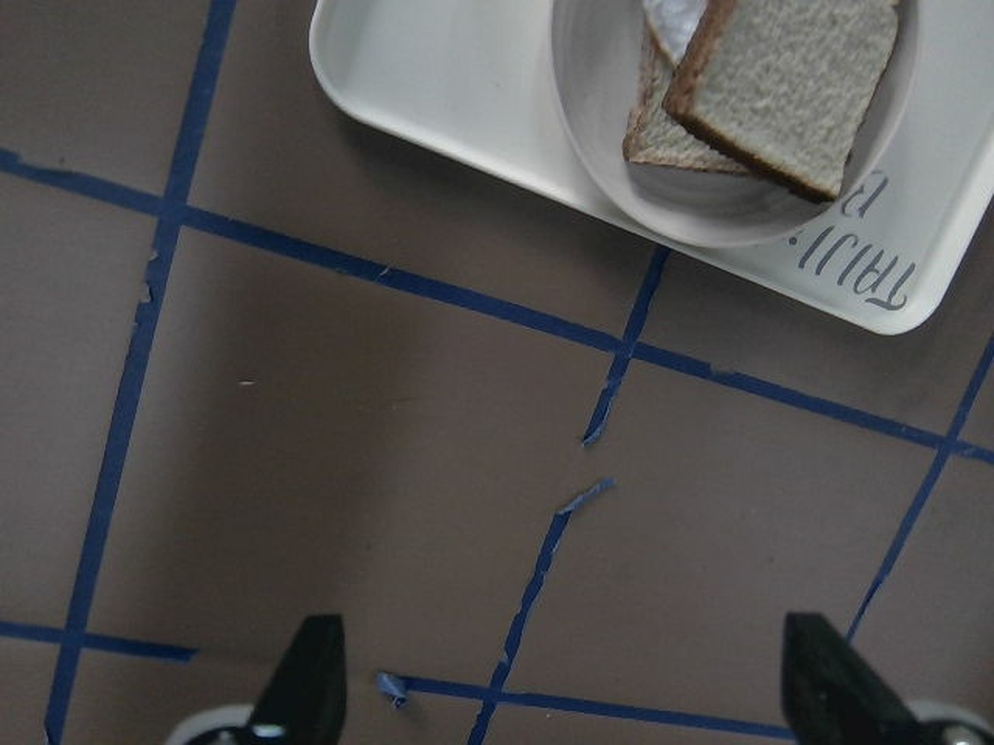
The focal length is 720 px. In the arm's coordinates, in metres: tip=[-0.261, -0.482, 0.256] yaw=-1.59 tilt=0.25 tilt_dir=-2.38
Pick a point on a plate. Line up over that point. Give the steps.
Plate: at (705, 210)
Going straight down, the gripper lands at: (439, 349)
Gap right in the picture ≈ 0.144 m
Gap up in the picture ≈ 0.076 m
Picture right, in the arm's axes = (cos(yaw), sin(yaw)) = (cos(-1.59), sin(-1.59)) = (-0.019, -1.000)
Picture up, in the arm's axes = (-sin(yaw), cos(yaw)) = (1.000, -0.019)
Move = gap right × picture right + gap up × picture up = 0.144 × (-0.019, -1.000) + 0.076 × (1.000, -0.019) = (0.073, -0.145) m
New position = tip + move = (-0.261, -0.482) + (0.073, -0.145) = (-0.188, -0.627) m
Length of the move = √(0.073² + (-0.145)²) = 0.162 m
Already lined up (within 0.02 m)? 0.162 ≥ 0.02, so no
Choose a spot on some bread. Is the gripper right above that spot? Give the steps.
Bread: at (778, 76)
Going straight down, the gripper lands at: (439, 349)
Gap right in the picture ≈ 0.152 m
Gap up in the picture ≈ 0.138 m
Picture right, in the arm's axes = (cos(yaw), sin(yaw)) = (cos(-1.59), sin(-1.59)) = (-0.019, -1.000)
Picture up, in the arm's axes = (-sin(yaw), cos(yaw)) = (1.000, -0.019)
Move = gap right × picture right + gap up × picture up = 0.152 × (-0.019, -1.000) + 0.138 × (1.000, -0.019) = (0.135, -0.155) m
New position = tip + move = (-0.261, -0.482) + (0.135, -0.155) = (-0.126, -0.637) m
Length of the move = √(0.135² + (-0.155)²) = 0.206 m
Lined up (within 0.02 m)? 0.206 ≥ 0.02, so no
